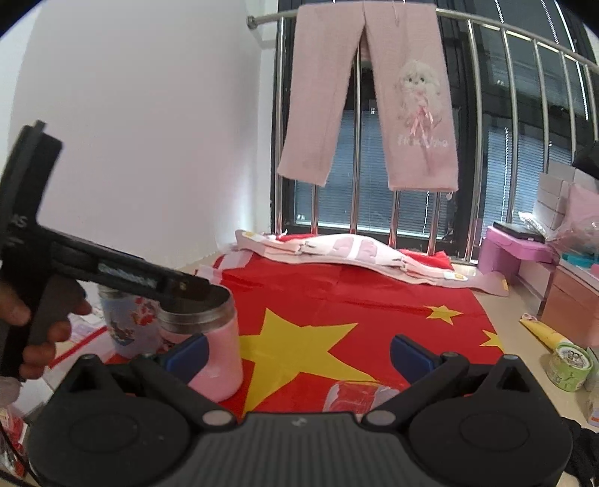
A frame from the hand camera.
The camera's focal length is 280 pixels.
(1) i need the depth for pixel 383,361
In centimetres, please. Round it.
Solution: In this image, the depth of pixel 383,361 is roughly 35 centimetres.
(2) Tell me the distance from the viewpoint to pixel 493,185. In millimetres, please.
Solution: Pixel 493,185 sits 752 millimetres from the camera.
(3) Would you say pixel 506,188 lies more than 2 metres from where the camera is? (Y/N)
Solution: N
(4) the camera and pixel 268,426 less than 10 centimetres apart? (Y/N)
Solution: Y
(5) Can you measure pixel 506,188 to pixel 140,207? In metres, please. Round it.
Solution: The actual distance between pixel 506,188 and pixel 140,207 is close to 1.09 metres.
